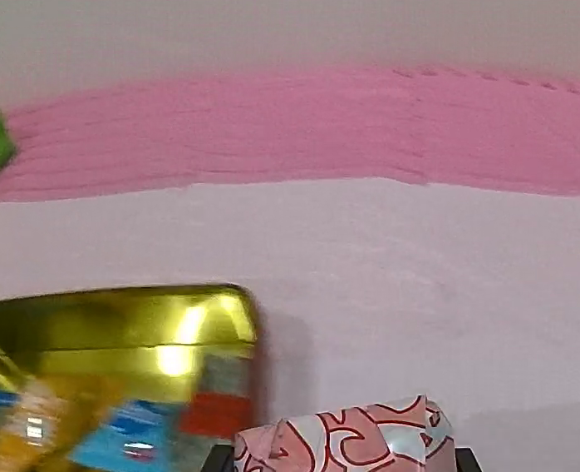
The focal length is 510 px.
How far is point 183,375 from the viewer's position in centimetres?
24.3

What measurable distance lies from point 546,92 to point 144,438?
1.300 feet

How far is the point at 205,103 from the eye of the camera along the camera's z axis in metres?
0.418

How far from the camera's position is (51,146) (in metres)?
0.418

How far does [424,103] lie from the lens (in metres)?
0.384

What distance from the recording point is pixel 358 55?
1.366 feet

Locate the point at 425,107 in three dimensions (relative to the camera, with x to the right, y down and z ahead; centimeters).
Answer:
(10.2, -10.2, 37.9)

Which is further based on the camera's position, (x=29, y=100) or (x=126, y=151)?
(x=29, y=100)

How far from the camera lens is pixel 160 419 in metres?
0.197

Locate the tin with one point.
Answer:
[246,344]

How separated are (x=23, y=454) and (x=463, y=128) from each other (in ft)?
1.134

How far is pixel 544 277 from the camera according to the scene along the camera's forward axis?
26.2 cm

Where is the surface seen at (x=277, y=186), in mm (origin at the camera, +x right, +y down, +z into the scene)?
(-9, -32, 335)

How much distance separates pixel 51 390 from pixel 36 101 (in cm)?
37.6

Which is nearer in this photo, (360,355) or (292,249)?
(360,355)

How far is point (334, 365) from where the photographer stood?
23.9 cm

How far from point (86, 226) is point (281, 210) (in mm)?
136

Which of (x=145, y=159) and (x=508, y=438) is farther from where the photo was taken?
(x=145, y=159)
